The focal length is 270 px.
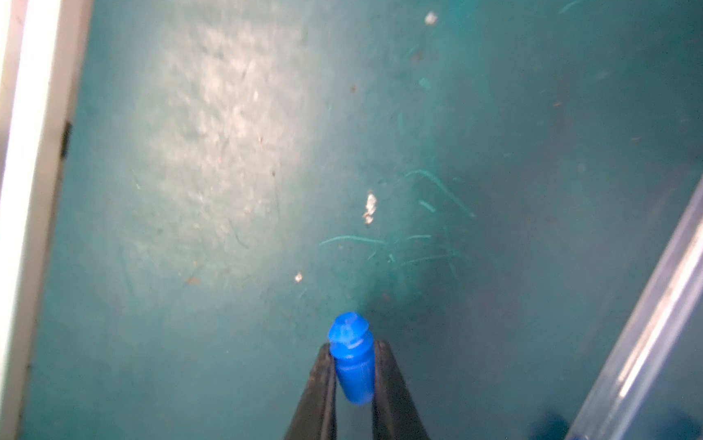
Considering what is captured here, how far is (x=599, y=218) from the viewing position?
133 mm

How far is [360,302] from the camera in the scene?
129 millimetres

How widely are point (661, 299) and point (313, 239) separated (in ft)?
0.573

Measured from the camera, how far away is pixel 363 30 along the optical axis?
11.3cm

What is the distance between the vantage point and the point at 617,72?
0.408 ft

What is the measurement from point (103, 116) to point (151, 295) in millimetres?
73

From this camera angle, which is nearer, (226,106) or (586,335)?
(226,106)

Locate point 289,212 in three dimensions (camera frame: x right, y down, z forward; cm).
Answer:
(-2.8, -0.4, 12.1)

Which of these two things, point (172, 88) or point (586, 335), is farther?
point (586, 335)

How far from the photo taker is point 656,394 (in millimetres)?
148

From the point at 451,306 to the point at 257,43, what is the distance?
13.9 centimetres

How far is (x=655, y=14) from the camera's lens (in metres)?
0.122

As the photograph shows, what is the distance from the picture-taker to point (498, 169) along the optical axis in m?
0.126

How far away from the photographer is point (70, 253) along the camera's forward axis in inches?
4.59

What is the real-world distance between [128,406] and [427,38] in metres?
0.202

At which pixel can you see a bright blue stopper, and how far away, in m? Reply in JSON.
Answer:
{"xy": [351, 358], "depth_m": 0.084}

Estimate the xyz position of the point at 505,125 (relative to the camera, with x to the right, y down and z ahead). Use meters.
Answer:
(0.069, -0.040, 0.123)
